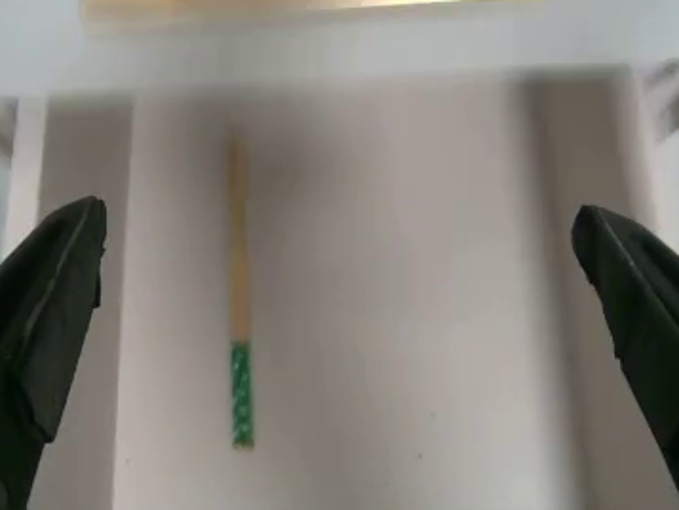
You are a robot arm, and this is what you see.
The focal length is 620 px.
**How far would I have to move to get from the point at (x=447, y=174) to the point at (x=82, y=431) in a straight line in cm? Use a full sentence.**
The Euclidean distance from the point at (x=447, y=174) to the point at (x=82, y=431) measures 30.0 centimeters.

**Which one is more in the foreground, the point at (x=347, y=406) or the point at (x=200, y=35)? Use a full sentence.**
Of the point at (x=347, y=406) and the point at (x=200, y=35), the camera is closer to the point at (x=200, y=35).

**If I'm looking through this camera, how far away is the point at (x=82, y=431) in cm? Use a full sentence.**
The distance from the camera to the point at (x=82, y=431) is 38.3 centimeters.

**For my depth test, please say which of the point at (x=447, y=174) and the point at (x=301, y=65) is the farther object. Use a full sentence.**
Comparing how far the point at (x=447, y=174) and the point at (x=301, y=65) are from the camera, the farther is the point at (x=447, y=174).

